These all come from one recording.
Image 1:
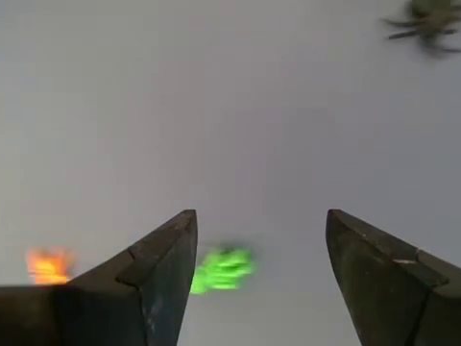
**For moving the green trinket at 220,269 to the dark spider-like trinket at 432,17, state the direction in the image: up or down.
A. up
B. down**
A

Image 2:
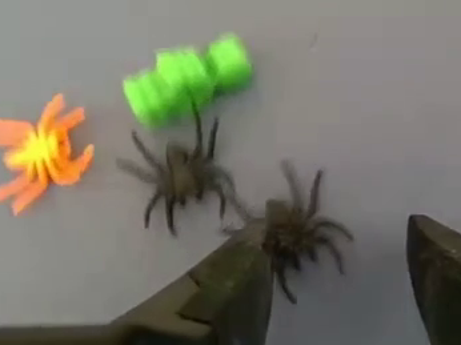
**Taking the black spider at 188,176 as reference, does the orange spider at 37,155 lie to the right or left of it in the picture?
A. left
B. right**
A

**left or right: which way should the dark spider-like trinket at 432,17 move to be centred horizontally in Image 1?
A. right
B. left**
B

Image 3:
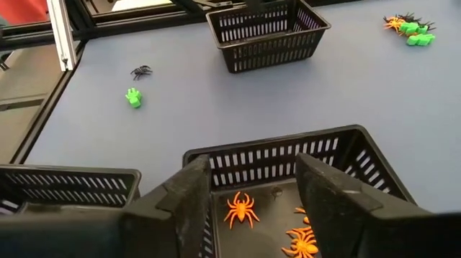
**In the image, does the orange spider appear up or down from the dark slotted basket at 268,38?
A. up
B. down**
B

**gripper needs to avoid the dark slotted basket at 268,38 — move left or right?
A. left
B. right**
A

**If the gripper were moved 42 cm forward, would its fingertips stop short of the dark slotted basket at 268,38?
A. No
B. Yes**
A

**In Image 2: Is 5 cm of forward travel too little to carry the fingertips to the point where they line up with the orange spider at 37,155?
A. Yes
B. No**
B

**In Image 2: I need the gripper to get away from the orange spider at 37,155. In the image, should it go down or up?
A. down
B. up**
A

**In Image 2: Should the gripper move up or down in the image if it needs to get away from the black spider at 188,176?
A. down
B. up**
A

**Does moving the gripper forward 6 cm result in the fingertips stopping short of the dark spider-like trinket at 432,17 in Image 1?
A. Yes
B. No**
B

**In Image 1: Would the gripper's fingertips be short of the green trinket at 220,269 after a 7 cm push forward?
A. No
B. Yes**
A

